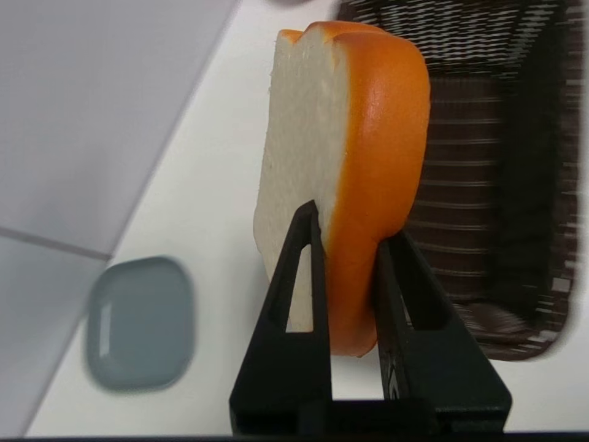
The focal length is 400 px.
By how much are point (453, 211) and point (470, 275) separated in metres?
0.06

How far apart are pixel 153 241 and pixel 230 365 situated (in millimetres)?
171

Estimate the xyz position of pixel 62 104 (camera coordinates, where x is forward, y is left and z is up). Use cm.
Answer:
(36.6, 21.2, 10.7)

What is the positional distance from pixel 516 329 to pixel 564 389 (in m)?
0.14

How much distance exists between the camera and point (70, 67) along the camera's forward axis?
0.36 metres

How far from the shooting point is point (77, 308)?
46.6 centimetres

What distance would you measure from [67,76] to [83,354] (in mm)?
296

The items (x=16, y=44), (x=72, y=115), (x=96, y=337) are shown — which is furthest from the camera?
(x=96, y=337)

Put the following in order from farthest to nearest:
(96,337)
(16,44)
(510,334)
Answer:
(96,337) > (16,44) > (510,334)

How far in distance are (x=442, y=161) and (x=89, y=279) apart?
1.353ft

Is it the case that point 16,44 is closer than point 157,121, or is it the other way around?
point 16,44

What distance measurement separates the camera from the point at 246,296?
0.42m

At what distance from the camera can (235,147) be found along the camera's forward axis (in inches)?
18.46

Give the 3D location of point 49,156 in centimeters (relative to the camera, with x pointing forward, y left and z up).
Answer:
(37.5, 22.9, 6.0)

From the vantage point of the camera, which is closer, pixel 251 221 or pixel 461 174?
pixel 461 174

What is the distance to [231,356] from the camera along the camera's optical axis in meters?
0.41

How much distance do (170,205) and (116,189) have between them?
0.06 m

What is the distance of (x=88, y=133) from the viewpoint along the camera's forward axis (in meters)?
0.40

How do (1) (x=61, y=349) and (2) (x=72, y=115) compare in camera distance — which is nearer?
(2) (x=72, y=115)

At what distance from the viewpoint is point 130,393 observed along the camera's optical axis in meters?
0.43

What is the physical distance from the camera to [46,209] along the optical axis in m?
0.39

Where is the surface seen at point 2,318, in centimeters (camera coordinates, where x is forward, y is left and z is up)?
(40.4, 29.3, -9.7)

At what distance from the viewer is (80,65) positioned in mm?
367
